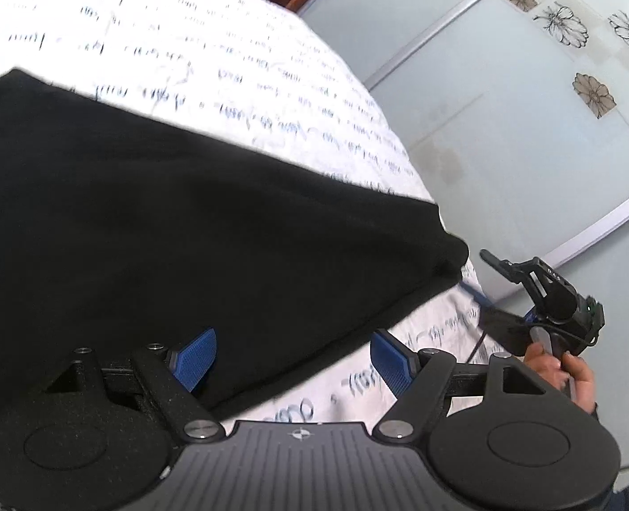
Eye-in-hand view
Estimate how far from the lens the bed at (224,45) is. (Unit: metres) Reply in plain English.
Roughly 0.345m.
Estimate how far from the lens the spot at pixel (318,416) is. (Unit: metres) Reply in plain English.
Roughly 0.176m.
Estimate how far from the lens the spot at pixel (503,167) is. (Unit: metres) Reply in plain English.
Roughly 0.709m.
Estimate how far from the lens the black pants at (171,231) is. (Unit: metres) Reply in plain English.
Roughly 0.171m.
